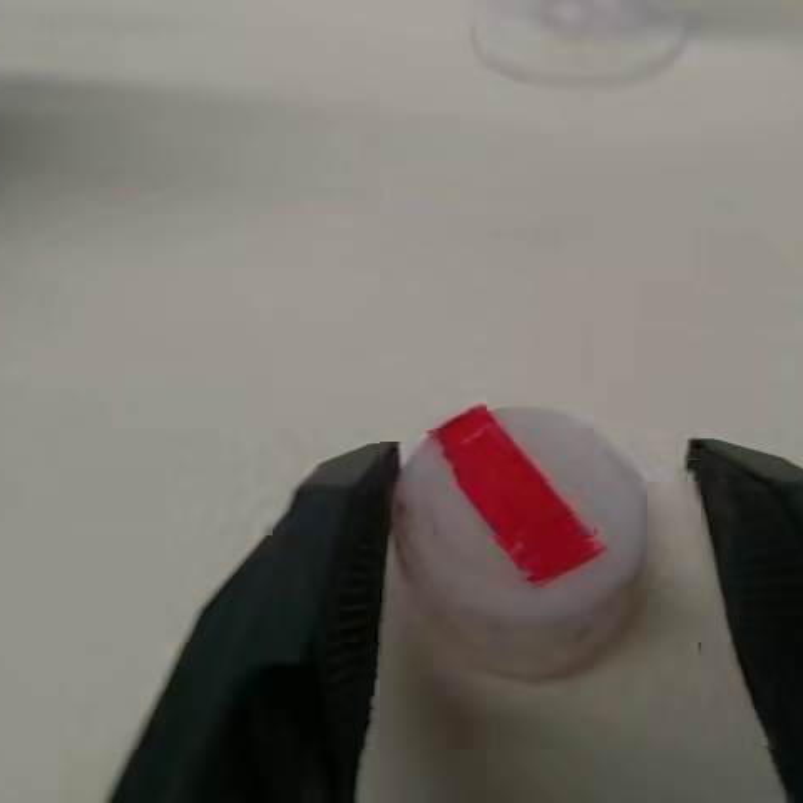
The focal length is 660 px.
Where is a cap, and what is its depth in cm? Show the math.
Location: (521, 527)
Edges: (521, 409), (521, 676)
Size in pixels = 676 - 409 = 267 px
True size ≈ 3.9 cm
Distance = focal length * true size / size in pixels = 660 * 3.9 / 267 = 9.6 cm
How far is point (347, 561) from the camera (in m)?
0.071
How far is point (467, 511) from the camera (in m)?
0.091
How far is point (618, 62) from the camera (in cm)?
20.9
